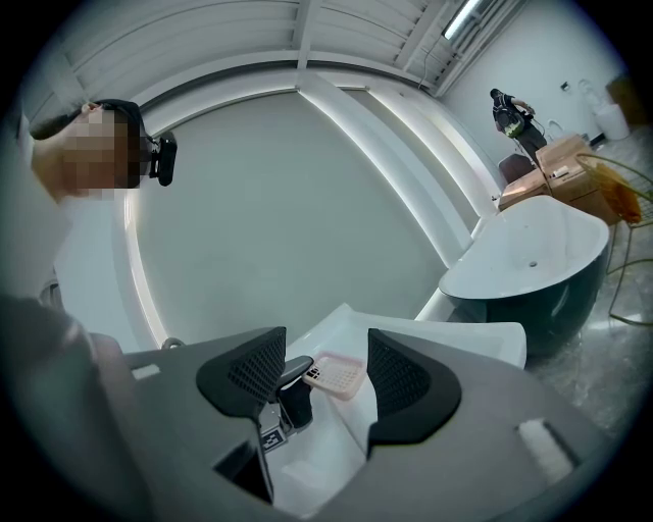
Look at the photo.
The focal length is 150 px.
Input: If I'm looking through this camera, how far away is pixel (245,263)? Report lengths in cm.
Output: Its depth is about 61.7 cm.
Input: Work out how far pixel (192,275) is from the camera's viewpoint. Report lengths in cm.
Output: 54.1 cm, roughly.
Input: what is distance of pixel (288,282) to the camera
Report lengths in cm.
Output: The depth is 64.4 cm.
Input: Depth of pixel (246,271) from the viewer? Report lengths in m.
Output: That's 0.611 m.
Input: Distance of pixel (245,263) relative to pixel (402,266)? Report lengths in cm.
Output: Approximately 80.6 cm.
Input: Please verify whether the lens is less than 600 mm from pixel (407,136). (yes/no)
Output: no
